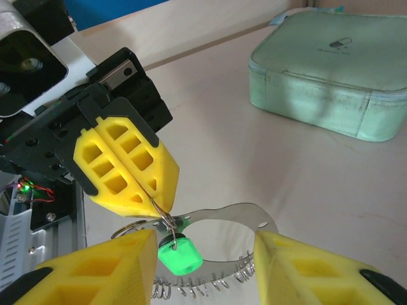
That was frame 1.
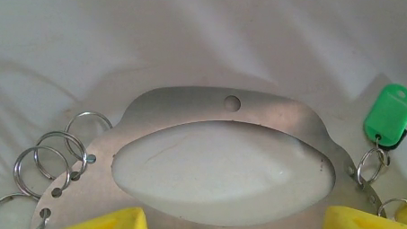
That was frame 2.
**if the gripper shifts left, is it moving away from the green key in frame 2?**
Yep.

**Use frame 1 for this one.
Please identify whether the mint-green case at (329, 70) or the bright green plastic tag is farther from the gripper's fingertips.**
The mint-green case.

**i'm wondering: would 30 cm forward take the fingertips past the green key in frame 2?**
Yep.

